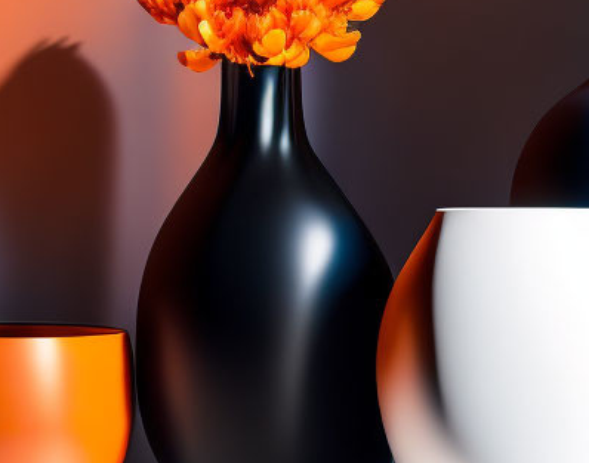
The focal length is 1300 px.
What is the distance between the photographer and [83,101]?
79cm

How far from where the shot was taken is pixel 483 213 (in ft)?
2.06

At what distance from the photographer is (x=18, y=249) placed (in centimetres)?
79

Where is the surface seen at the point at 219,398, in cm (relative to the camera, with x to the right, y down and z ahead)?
(-4, 8, 66)

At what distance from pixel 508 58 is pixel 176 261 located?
0.84ft

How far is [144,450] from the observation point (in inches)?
31.2

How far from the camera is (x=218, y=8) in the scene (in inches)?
26.6

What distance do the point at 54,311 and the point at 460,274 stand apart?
0.28m

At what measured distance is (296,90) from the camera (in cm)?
71

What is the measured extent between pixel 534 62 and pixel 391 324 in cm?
24

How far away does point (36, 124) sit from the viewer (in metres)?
0.79

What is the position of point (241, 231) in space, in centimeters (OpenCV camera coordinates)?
(-3, 0, 67)

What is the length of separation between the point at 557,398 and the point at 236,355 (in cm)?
16

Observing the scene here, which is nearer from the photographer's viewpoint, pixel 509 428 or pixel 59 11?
pixel 509 428

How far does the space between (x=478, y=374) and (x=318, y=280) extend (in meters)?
0.10

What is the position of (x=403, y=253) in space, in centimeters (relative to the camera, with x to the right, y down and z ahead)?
(7, 1, 80)

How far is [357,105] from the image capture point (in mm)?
795

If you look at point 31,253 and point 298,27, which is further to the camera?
point 31,253

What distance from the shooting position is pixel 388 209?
798 mm

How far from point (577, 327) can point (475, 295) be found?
5 cm

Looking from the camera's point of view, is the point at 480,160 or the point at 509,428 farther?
the point at 480,160
